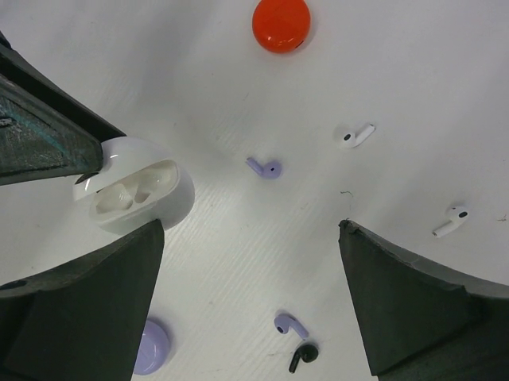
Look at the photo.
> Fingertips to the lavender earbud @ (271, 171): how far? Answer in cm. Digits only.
12.2
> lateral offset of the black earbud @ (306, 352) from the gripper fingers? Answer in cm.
right: 4.7
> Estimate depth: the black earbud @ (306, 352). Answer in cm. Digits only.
26.9
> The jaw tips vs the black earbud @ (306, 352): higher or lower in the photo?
higher
